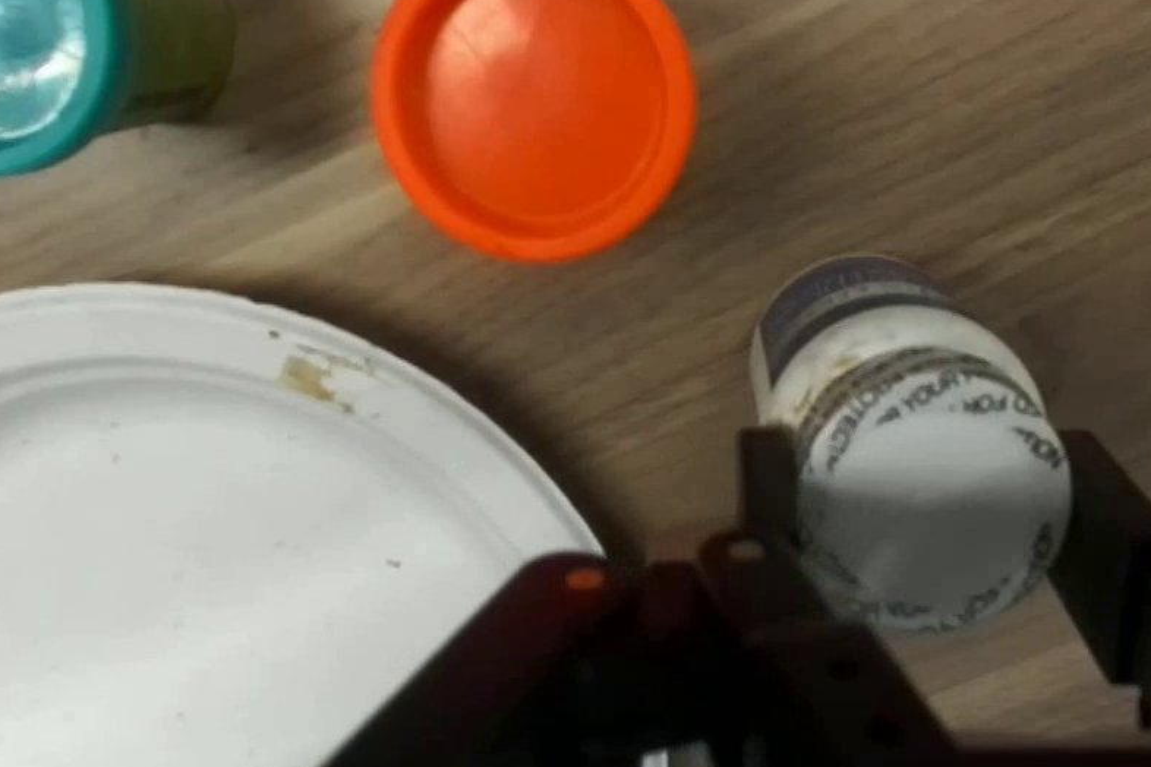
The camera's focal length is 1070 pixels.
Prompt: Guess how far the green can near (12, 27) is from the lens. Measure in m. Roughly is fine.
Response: 0.17 m

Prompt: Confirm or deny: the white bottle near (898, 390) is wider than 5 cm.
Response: No

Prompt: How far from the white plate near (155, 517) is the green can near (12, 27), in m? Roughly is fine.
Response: 0.12 m

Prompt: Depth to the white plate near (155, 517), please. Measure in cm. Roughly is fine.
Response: 24 cm

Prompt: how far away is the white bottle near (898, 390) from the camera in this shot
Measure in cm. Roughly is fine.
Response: 15 cm

